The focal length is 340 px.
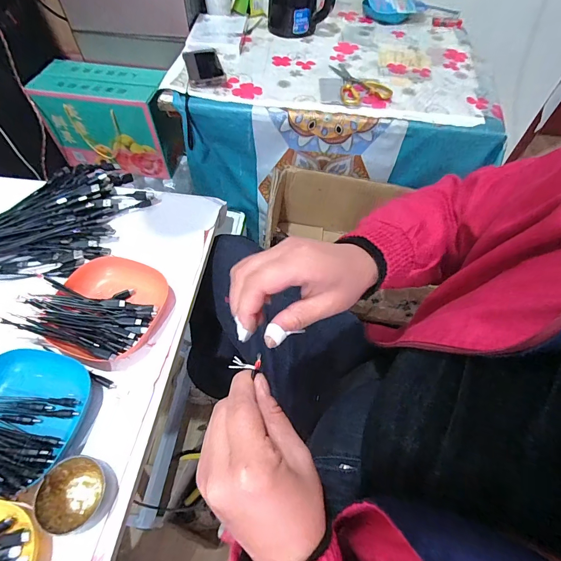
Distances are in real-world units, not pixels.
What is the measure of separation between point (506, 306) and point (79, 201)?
0.565 metres

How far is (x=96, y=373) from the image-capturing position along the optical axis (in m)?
0.405

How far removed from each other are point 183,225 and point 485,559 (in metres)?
0.509

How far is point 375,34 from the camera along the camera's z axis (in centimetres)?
89.1

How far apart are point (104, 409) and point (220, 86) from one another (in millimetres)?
656

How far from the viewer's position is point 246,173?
33.46 inches

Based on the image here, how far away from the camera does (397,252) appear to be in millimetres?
310

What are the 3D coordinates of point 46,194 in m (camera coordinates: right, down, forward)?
(-0.371, -0.136, 0.535)

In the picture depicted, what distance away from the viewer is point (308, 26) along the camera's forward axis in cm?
86.4

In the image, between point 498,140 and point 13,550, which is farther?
point 498,140

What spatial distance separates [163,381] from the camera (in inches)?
15.83

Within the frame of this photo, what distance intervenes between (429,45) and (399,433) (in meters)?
1.001

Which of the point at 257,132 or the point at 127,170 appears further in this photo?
the point at 127,170

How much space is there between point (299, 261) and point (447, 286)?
15.7 cm

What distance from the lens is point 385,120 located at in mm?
690

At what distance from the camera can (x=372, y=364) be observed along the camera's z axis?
42.3cm

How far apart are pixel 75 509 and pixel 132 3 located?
1041 millimetres

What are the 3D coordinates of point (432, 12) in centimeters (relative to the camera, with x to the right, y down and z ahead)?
(42.3, -74.7, 94.1)

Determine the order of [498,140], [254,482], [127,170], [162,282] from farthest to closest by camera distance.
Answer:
[127,170], [498,140], [162,282], [254,482]

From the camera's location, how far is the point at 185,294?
0.459 metres

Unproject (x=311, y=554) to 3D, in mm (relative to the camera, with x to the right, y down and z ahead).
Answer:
(18, 162, 199)

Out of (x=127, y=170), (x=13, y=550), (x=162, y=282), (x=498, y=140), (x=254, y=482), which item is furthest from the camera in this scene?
(x=127, y=170)

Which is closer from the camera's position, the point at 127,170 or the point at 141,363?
the point at 141,363
